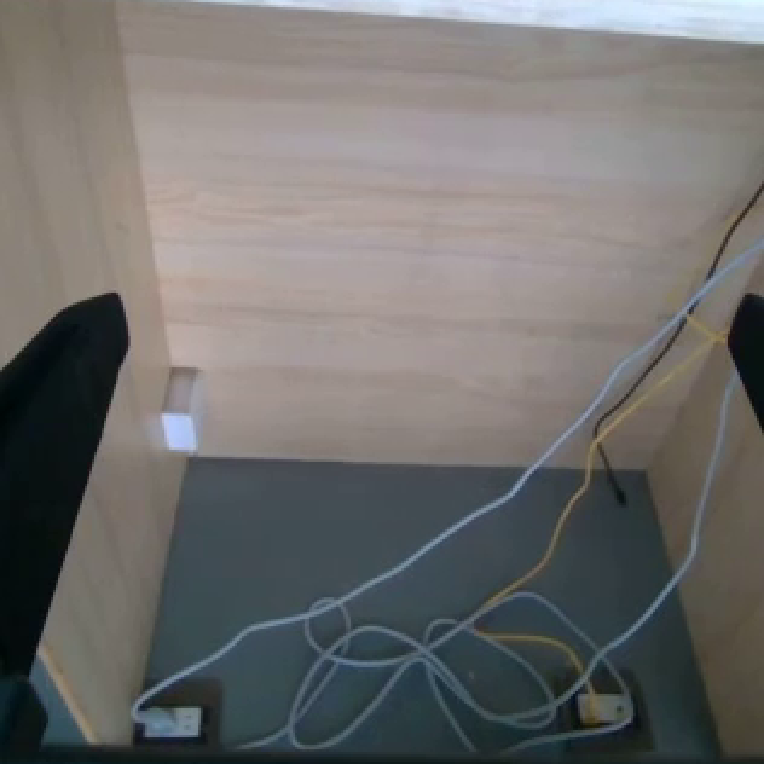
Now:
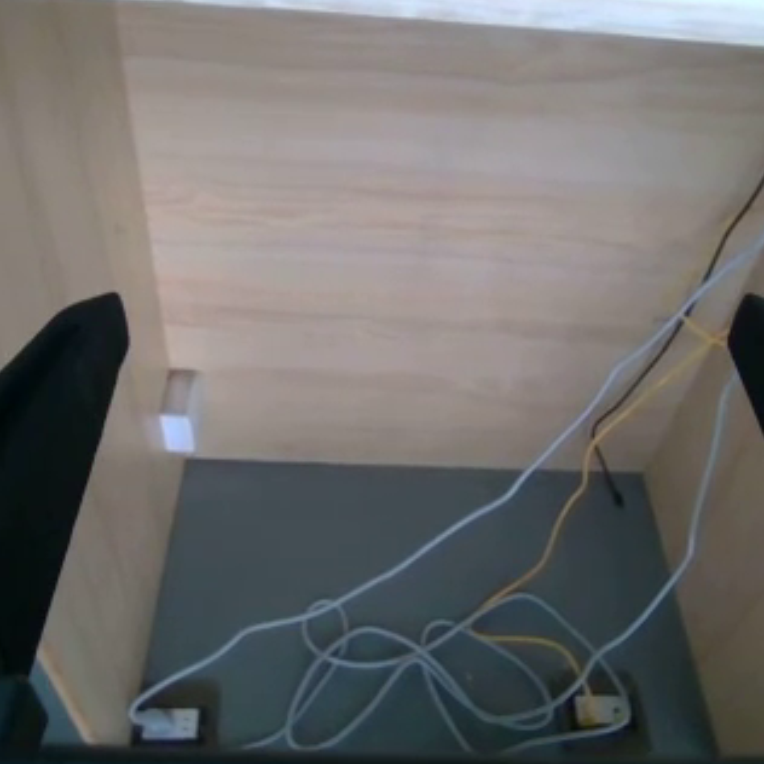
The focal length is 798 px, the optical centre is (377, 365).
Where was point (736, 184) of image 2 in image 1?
[740, 182]
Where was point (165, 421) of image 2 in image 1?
[167, 420]
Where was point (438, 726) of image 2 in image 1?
[442, 725]
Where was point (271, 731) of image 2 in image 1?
[274, 729]
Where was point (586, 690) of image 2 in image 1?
[589, 688]
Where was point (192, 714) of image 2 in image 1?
[194, 713]
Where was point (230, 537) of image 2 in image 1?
[233, 536]
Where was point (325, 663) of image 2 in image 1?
[327, 662]
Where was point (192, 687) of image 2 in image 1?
[194, 686]
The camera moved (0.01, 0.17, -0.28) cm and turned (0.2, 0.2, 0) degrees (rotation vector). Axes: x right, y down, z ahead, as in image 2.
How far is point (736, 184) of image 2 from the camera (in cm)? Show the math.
In image 1: (740, 182)
Lens distortion: small
With the camera's turn undone = (740, 182) rotated by (-0.2, -0.2, 0) degrees = (736, 185)
Shift in y = 185 - 184 = 1 px, too small to triangulate
Depth by eye: about 87.0 cm
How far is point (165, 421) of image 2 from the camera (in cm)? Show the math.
In image 1: (167, 420)
Lens distortion: small
With the camera's turn undone = (167, 420) rotated by (-0.2, -0.2, 0) degrees = (164, 423)
Shift in y = 423 - 421 = 2 px, too small to triangulate
Depth by eye: about 101.1 cm
